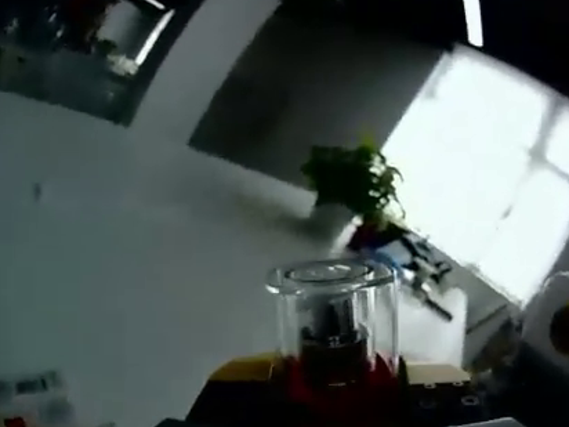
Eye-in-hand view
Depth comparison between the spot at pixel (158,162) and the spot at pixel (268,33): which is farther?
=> The spot at pixel (268,33).
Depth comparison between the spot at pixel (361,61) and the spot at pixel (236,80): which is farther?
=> The spot at pixel (236,80).
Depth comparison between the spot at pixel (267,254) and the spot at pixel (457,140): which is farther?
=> The spot at pixel (457,140).
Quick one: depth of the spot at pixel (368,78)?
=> 2.40 m.
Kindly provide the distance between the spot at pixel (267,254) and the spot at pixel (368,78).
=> 2.37 m.
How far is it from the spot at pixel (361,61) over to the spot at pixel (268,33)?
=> 1.28 m.
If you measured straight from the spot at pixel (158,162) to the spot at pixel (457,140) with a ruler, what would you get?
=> 2.14 m.
